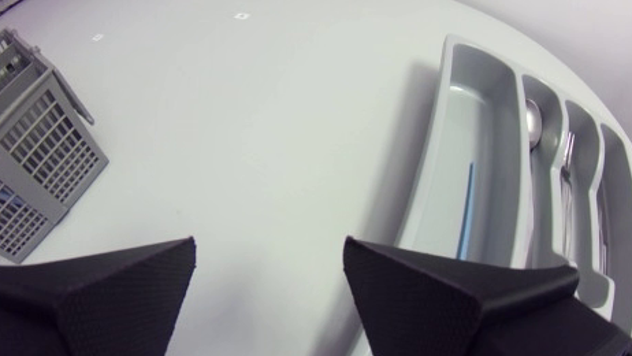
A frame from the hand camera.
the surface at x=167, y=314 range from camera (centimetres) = 7.9
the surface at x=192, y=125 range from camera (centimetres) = 27.3
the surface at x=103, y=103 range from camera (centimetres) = 28.4
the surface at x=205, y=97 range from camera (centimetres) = 29.3
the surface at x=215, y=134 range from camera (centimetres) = 27.0
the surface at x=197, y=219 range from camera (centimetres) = 22.6
